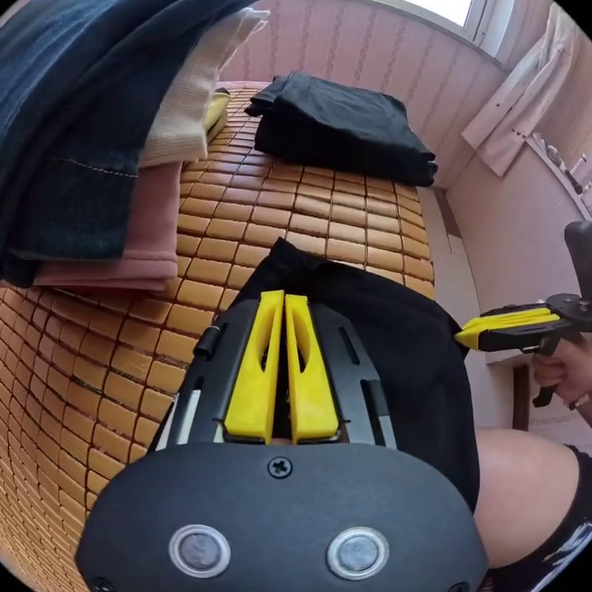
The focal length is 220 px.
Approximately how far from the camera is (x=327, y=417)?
0.209ft

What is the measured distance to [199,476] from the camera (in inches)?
1.63

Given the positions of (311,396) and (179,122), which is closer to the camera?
(311,396)

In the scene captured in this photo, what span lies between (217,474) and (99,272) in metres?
0.163

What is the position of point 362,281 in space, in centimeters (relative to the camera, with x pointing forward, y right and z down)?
(19.9, 6.1, -1.3)

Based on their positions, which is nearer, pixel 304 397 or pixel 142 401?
pixel 304 397

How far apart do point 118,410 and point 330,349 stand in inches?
6.77

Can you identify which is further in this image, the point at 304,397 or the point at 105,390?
the point at 105,390

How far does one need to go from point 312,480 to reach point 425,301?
20.3 cm

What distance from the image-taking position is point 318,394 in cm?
7.1

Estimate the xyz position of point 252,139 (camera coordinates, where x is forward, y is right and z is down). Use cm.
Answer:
(29.0, -6.6, -24.1)

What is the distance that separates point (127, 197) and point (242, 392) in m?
0.137

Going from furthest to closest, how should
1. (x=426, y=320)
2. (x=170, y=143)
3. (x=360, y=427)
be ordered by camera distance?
(x=426, y=320) → (x=170, y=143) → (x=360, y=427)

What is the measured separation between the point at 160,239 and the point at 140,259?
0.075 ft

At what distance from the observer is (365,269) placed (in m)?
0.212

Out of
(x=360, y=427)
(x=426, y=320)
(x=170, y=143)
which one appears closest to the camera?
(x=360, y=427)

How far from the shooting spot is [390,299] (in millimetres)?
195

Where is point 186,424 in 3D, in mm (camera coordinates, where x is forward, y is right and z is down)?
(58, -34, 41)

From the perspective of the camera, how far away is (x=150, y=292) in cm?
17.3

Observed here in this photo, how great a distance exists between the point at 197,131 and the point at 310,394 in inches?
7.02

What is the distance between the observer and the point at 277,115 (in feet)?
0.742

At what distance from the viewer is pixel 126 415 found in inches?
4.98

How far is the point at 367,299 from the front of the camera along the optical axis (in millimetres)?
195
